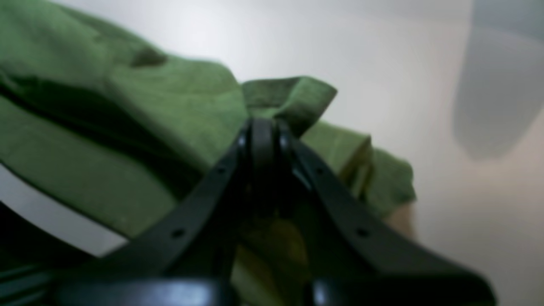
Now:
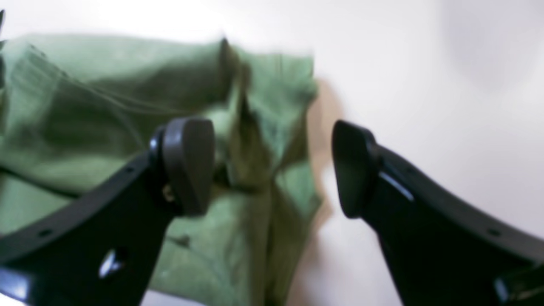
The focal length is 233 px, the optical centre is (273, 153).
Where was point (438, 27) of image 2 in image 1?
[446, 123]
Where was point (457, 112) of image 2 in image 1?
[447, 179]
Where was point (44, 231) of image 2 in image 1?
on the gripper
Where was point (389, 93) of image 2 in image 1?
[410, 154]
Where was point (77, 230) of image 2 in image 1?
on the gripper
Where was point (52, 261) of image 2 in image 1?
on the gripper
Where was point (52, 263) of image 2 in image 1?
on the gripper
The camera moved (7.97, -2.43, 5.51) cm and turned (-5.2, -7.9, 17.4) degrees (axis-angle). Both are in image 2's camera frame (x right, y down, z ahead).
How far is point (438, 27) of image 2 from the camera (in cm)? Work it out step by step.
Same point in image 1: (446, 123)
Lens distortion: small
With the camera's turn undone = (446, 123) rotated by (5.2, 7.9, -17.4) degrees = (484, 33)
Disparity in x = 484 - 438 = 46 px
Pixels from centre = 484 - 273 = 211 px
Depth = (focal length · move right - pixels from centre · move ahead) / disparity = (233 · 7.97 - 211 · 5.51) / 46 = (1857.01 - 1162.61) / 46 = 694.4 / 46 = 15.1 cm
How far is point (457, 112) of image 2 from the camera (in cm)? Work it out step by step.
Same point in image 1: (447, 179)
Lens distortion: small
With the camera's turn undone = (447, 179) rotated by (5.2, 7.9, -17.4) degrees = (500, 95)
Disparity in x = 500 - 457 = 43 px
Pixels from centre = 500 - 273 = 227 px
Depth = (focal length · move right - pixels from centre · move ahead) / disparity = (233 · 7.97 - 227 · 5.51) / 43 = (1857.01 - 1250.77) / 43 = 606.24 / 43 = 14.1 cm
